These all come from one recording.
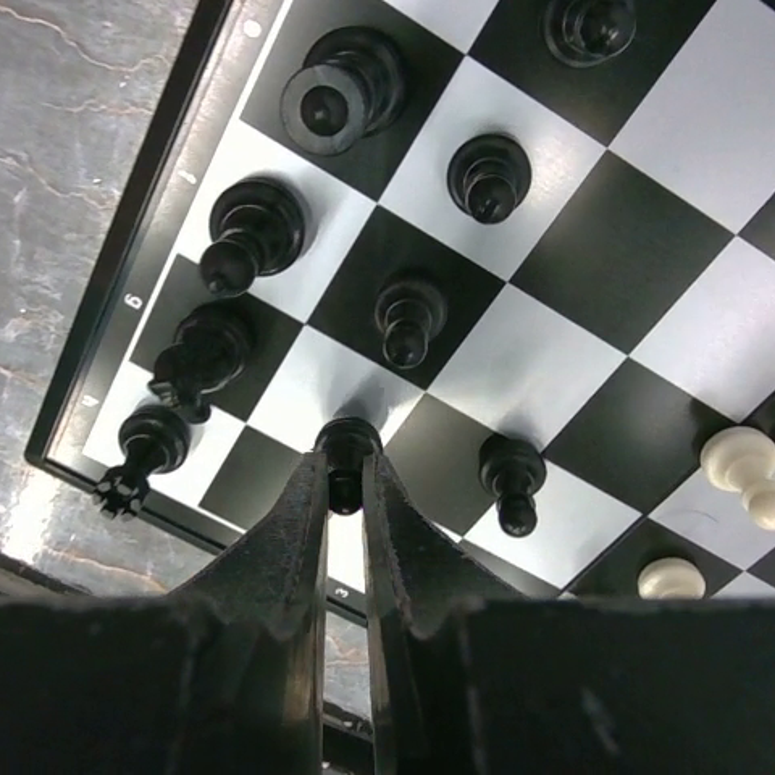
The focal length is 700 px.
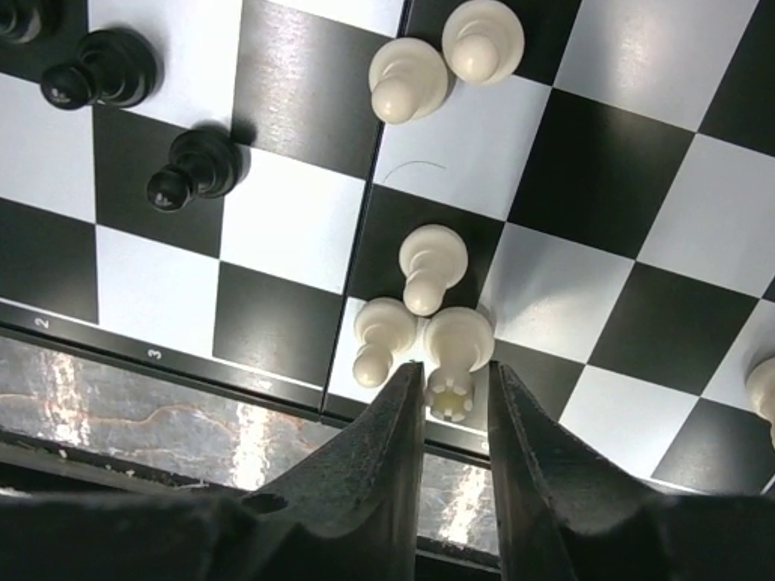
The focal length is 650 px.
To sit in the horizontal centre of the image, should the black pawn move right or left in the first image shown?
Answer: left
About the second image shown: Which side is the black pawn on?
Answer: left
